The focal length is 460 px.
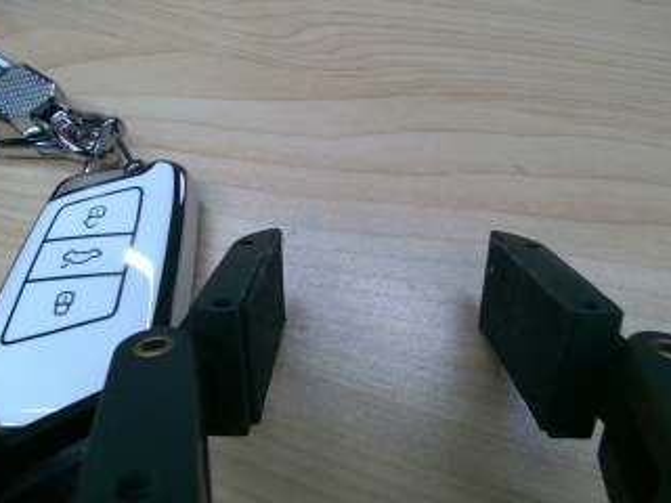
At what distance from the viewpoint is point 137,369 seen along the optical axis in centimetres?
6.1

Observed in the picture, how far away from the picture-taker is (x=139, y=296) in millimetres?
95

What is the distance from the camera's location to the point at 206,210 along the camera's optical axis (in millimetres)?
126

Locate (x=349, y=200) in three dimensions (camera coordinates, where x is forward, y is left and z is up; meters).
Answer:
(0.127, -0.004, 0.014)

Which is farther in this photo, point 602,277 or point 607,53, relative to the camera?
point 607,53

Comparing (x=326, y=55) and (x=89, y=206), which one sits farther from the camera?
(x=326, y=55)

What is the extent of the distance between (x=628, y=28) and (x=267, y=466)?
0.190 m

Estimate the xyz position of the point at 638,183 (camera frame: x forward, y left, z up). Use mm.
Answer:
(129, -88, 20)

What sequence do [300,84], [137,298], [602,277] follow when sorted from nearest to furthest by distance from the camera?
[137,298], [602,277], [300,84]

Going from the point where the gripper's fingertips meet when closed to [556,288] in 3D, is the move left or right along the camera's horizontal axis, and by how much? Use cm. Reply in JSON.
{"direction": "right", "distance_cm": 2.4}

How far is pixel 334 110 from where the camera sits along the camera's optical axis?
0.473 feet

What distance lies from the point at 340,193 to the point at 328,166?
0.034 feet

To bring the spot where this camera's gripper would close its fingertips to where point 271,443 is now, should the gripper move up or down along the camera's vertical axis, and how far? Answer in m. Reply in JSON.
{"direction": "down", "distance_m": 0.035}

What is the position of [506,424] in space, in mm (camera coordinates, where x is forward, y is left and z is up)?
(99, -37, -38)

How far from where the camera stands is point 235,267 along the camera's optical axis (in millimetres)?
81

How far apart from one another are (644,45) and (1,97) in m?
0.208

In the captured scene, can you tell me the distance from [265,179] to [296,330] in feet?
0.152

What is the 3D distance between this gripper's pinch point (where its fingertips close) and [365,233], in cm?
1.5

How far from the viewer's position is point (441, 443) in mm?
97

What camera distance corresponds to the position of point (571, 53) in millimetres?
157

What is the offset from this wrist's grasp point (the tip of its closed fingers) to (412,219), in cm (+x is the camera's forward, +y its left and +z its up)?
(1.2, -0.9, 1.5)

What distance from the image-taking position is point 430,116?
0.143m

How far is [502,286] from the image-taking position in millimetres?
87

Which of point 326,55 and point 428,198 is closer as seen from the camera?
point 428,198

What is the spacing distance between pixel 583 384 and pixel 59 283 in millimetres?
101

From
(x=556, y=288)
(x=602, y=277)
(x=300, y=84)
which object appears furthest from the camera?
(x=300, y=84)

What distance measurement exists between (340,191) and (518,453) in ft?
0.256
